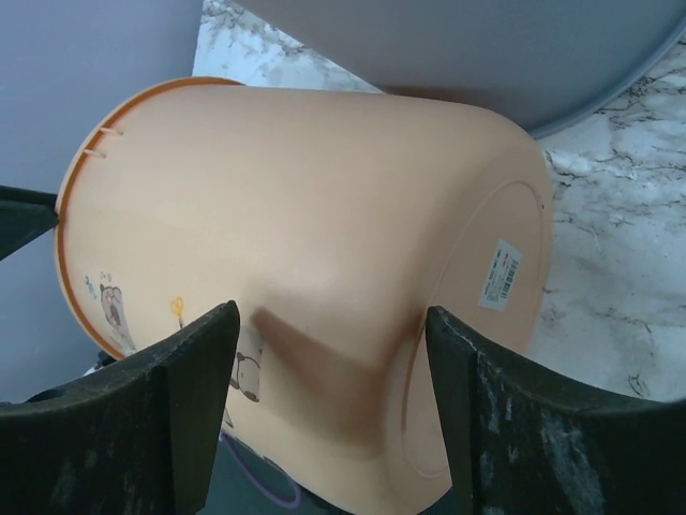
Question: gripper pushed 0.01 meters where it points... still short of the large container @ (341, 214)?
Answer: yes

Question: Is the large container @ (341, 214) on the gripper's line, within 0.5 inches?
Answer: no

